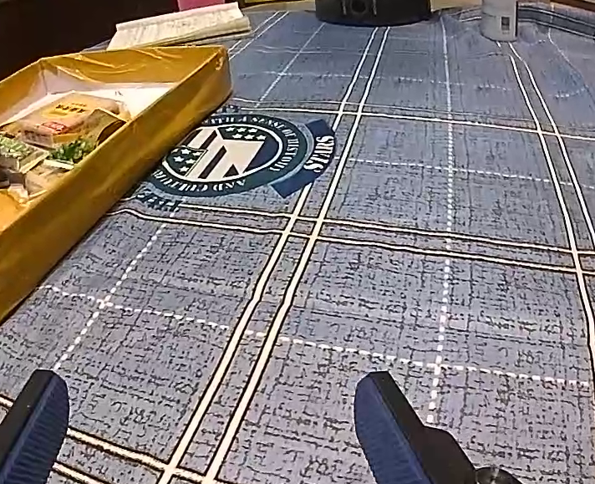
Tell me the distance from the viewpoint to the snacks at pixel 12,155. Give it in centimetres. -> 31.9 cm.
Compute the depth of the spot at pixel 337,98 in camera coordinates. Give it in centimetres. -> 40.9 cm.
